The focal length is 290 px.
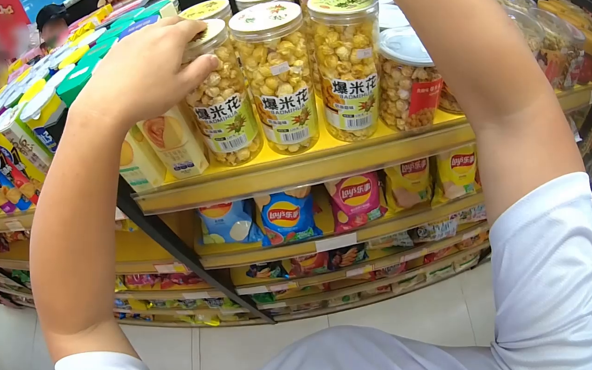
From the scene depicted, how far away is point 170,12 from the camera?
14.36 inches

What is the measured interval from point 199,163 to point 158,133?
0.278ft

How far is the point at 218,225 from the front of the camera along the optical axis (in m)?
0.60

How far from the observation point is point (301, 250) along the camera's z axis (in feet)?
2.13

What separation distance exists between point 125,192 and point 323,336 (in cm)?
41.5

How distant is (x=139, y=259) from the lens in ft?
2.41

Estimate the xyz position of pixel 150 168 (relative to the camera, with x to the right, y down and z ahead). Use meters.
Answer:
(-0.219, -0.021, 0.394)

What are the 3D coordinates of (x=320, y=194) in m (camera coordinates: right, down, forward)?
(0.059, 0.024, 0.680)

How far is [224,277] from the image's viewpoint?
89.7 cm

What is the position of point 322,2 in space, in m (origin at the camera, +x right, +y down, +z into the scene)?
(0.037, -0.208, 0.279)

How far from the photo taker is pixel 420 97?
35.2cm

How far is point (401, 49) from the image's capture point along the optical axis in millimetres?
336

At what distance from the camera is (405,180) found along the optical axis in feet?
1.95

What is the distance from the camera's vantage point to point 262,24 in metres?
0.27
